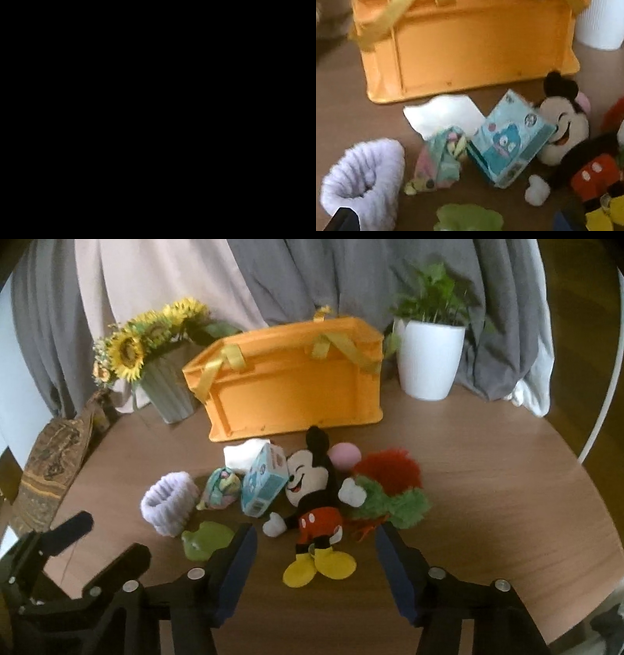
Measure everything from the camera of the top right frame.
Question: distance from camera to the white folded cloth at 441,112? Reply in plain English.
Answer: The white folded cloth at 441,112 sits about 335 mm away.

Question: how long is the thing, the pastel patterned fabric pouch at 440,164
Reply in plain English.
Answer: Around 59 mm long.

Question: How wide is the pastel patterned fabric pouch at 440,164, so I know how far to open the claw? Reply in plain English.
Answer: Best guess: 37 mm.

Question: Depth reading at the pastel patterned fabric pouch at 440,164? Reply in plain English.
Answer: The camera is 247 mm from the pastel patterned fabric pouch at 440,164.

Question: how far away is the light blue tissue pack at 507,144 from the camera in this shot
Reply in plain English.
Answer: 244 mm, roughly.

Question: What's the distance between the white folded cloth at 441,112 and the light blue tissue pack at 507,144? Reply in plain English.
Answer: 112 mm

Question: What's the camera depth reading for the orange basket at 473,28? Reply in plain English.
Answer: Estimated at 327 mm.

